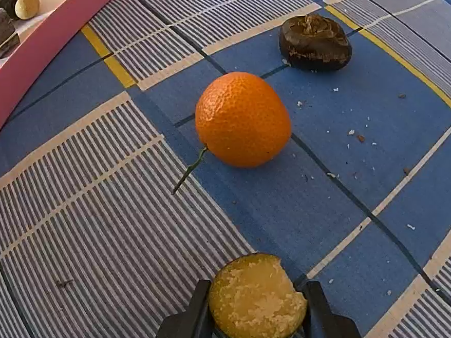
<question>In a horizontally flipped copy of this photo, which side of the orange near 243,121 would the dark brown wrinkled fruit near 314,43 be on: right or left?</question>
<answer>left</answer>
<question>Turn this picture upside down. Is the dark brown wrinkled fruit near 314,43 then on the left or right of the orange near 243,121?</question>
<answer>left</answer>
